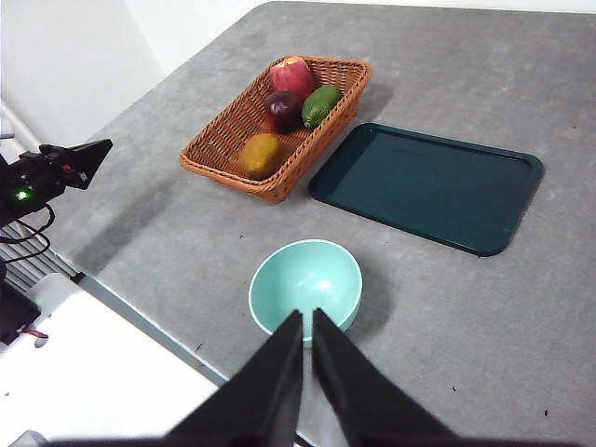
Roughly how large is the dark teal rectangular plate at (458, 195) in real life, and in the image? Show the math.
True size ≈ 26.6 cm
Edges: (337, 149), (523, 211)
Apparent size = √((523 - 337)² + (211 - 149)²) = 196 px
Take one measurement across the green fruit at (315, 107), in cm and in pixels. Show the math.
True size ≈ 7.1 cm
Edges: (303, 121), (334, 86)
Apparent size = √((334 - 303)² + (121 - 86)²) = 47 px
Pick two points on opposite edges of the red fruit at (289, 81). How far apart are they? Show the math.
True size ≈ 6.2 cm
Edges: (275, 89), (310, 72)
Apparent size = √((310 - 275)² + (89 - 72)²) = 39 px
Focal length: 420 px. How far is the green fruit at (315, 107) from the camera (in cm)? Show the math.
Distance from the camera = focal length × true size / apparent size = 420 × 7.1 / 47 = 63.4 cm
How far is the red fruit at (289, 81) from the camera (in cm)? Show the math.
Distance from the camera = focal length × true size / apparent size = 420 × 6.2 / 39 = 66.8 cm
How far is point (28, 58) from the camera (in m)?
1.292
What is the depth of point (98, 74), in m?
1.457
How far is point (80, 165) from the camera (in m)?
0.546
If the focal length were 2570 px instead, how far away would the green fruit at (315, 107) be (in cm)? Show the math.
Distance from the camera = focal length × true size / apparent size = 2570 × 7.1 / 47 = 388.2 cm
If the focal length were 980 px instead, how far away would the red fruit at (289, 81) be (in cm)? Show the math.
Distance from the camera = focal length × true size / apparent size = 980 × 6.2 / 39 = 155.8 cm
